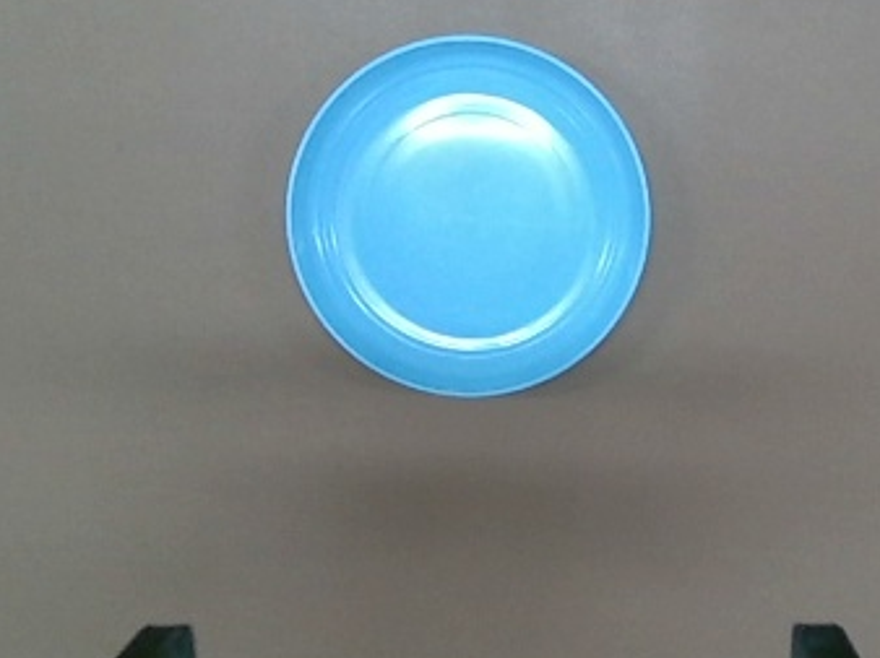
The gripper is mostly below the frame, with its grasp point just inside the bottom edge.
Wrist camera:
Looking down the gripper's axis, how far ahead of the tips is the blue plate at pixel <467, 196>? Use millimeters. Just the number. 408
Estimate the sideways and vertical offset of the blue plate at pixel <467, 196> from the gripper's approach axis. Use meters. left by 0.042 / up by 0.066
